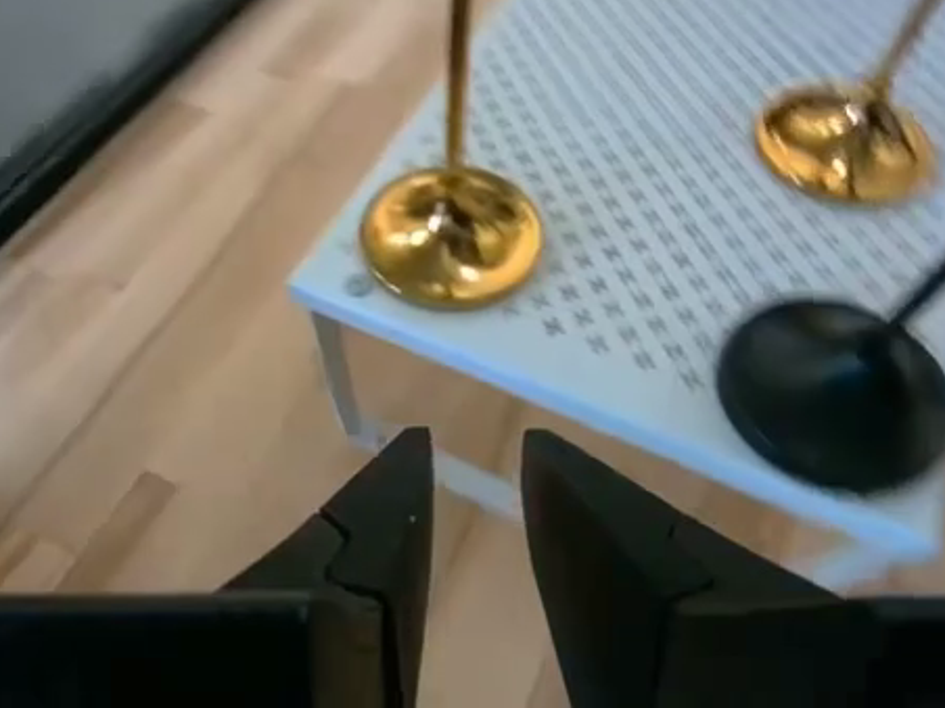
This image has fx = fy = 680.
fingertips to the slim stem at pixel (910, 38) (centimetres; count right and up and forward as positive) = (16.1, 7.4, 15.9)
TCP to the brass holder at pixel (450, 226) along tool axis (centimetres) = 14.1
